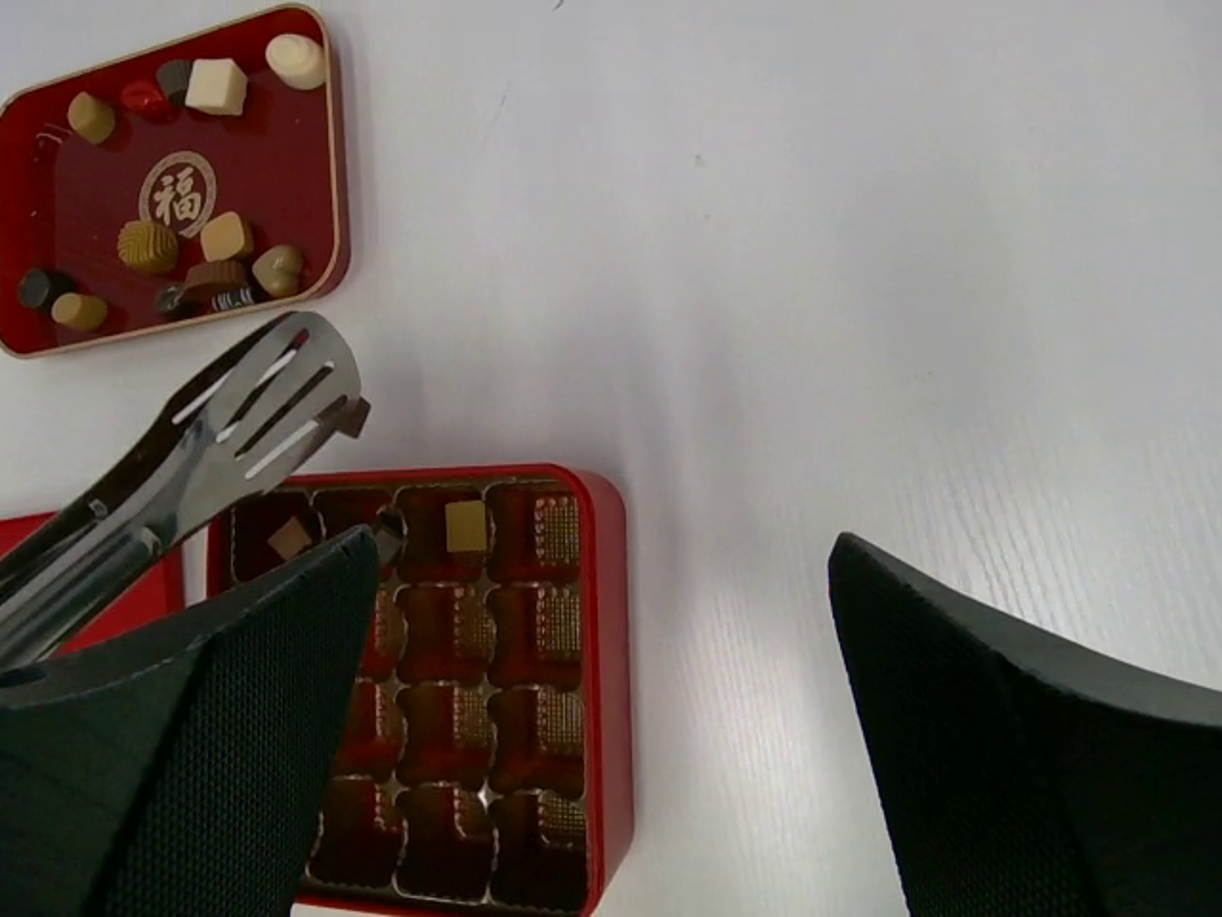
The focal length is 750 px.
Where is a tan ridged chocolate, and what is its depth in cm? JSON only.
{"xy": [146, 239], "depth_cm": 41.3}
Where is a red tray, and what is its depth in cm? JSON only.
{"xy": [270, 163], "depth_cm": 41.6}
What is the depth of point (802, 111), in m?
0.343
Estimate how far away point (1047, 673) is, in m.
0.080
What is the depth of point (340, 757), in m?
0.352
